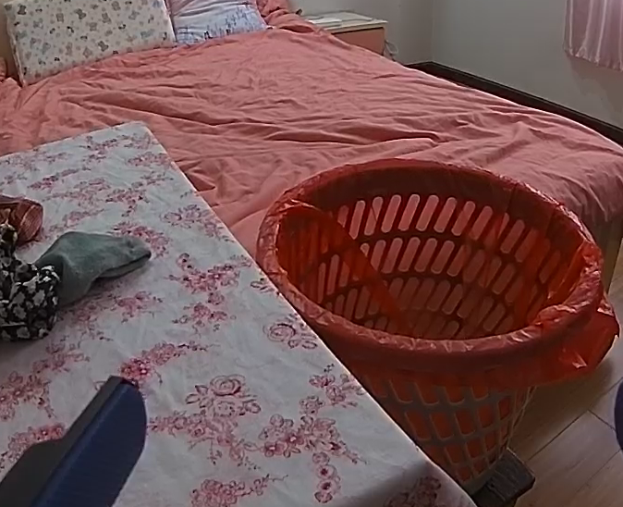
Between the spot at pixel (282, 455) and the spot at pixel (454, 55), the more distant from the lens is the spot at pixel (454, 55).
The spot at pixel (177, 110) sits 5 feet from the camera.
Of the spot at pixel (490, 3) and the spot at pixel (613, 125), the more remote from the camera is the spot at pixel (490, 3).
Weighing the spot at pixel (313, 286) against the spot at pixel (545, 60) for camera distance, the nearer is the spot at pixel (313, 286).
